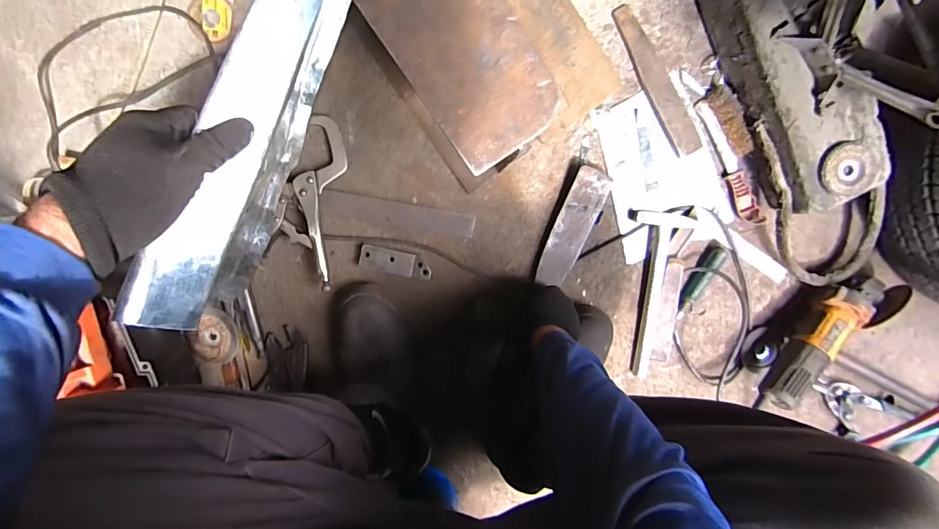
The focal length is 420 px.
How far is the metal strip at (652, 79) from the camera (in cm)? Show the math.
Edge pixels: (618, 6), (692, 153)
True size across the view ≈ 25.7 cm
Size in pixels = √((692 - 618)² + (153 - 6)²) = 165 px
Depth = focal length · true size / size in pixels = 420 · 25.7 / 165 = 65.4 cm
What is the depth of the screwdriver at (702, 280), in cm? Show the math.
Edge pixels: (725, 246), (676, 315)
True size across the view ≈ 14.1 cm
Size in pixels = √((725 - 676)² + (315 - 246)²) = 85 px
Depth = focal length · true size / size in pixels = 420 · 14.1 / 85 = 69.7 cm
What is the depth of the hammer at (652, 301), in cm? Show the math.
Edge pixels: (647, 210), (644, 378)
True size across the view ≈ 28.2 cm
Size in pixels = √((647 - 644)² + (378 - 210)²) = 168 px
Depth = focal length · true size / size in pixels = 420 · 28.2 / 168 = 70.5 cm
